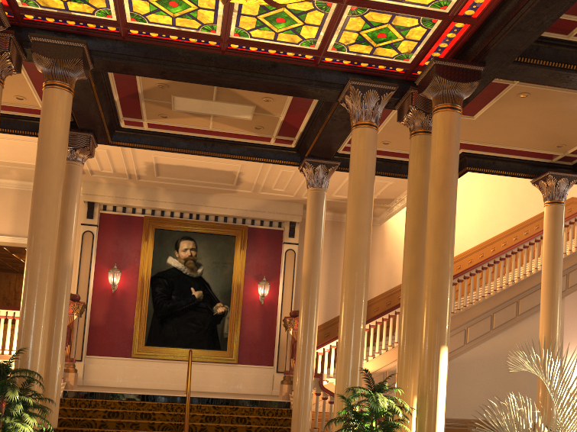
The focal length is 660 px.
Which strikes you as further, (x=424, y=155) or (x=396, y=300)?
(x=396, y=300)

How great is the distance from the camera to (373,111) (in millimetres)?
9122

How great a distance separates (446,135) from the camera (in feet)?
27.3

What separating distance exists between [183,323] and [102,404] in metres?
4.68

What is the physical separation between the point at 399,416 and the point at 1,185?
474 inches

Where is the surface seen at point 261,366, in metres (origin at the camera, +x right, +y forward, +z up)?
(-0.61, 16.08, -3.71)

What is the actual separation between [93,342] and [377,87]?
9867 millimetres

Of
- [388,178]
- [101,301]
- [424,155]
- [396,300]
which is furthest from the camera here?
[396,300]

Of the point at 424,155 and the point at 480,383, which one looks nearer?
the point at 424,155

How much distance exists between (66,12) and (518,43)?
5.34 meters

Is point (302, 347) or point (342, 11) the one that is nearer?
point (342, 11)

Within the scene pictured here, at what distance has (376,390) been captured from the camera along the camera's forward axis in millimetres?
7670

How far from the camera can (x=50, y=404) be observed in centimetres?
1061

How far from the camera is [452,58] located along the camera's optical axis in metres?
8.91

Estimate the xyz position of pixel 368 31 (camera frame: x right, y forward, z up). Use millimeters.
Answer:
(948, 8482, 2191)

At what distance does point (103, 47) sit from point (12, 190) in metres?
8.66

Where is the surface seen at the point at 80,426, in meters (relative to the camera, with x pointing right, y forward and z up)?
(-3.43, 10.80, -3.50)

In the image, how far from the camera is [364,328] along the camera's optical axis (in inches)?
335

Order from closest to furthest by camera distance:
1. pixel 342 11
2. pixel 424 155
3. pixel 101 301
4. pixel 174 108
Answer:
pixel 342 11, pixel 424 155, pixel 174 108, pixel 101 301

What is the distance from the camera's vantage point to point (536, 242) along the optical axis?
1410 cm

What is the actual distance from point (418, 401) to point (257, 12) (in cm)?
497

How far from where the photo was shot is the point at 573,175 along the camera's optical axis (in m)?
12.0

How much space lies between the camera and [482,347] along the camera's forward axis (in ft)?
44.1
